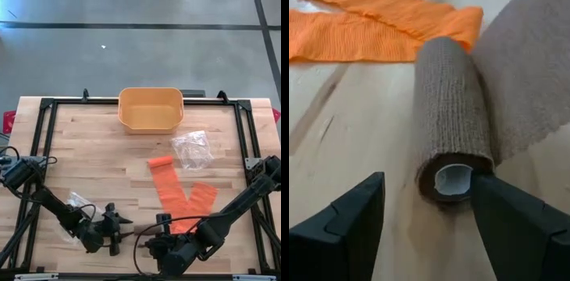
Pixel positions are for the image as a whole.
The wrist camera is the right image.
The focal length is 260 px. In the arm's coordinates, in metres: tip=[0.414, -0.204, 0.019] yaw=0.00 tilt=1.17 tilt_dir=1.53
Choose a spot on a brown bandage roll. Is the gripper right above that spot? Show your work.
Brown bandage roll: at (454, 123)
Going straight down, the gripper lands at: (424, 183)
Offset right in the picture ≈ 0.012 m
Offset up in the picture ≈ 0.021 m
Picture right, in the arm's axes = (cos(yaw), sin(yaw)) = (cos(0.00), sin(0.00)) = (1.000, 0.000)
Picture up, in the arm's axes = (-sin(yaw), cos(yaw)) = (0.000, 1.000)
Move = offset right × picture right + offset up × picture up = 0.012 × (1.000, 0.000) + 0.021 × (0.000, 1.000) = (0.012, 0.021) m
New position = tip + move = (0.414, -0.204) + (0.012, 0.021) = (0.426, -0.183) m
Distance to move = √(0.012² + 0.021²) = 0.024 m
Lined up (within 0.02 m)? 0.024 ≥ 0.02, so no
